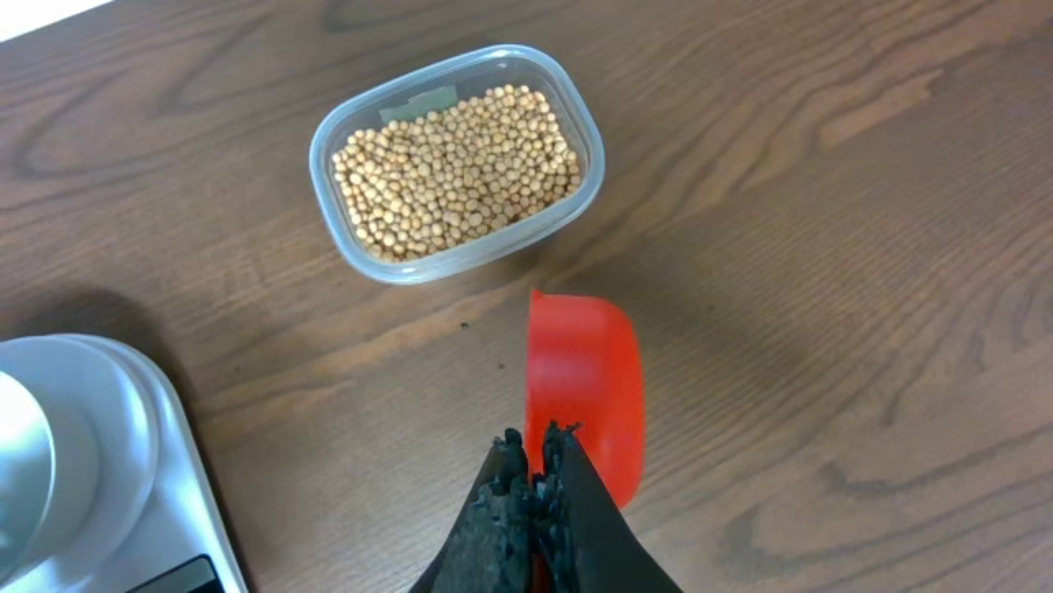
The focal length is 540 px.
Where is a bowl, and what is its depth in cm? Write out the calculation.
Pixel: (502, 65)
Opposite edges: (325, 217), (588, 112)
Size in pixels = √((588 - 325)² + (217 - 112)²) = 283 px
Real size ≈ 15.9 cm
Distance from the camera = focal length × real size / size in pixels = 540 × 15.9 / 283 = 30.3 cm
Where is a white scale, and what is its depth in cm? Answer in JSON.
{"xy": [148, 546], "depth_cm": 29.5}
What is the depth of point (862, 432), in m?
0.339
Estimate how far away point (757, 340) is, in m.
0.353
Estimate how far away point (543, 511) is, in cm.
7.3
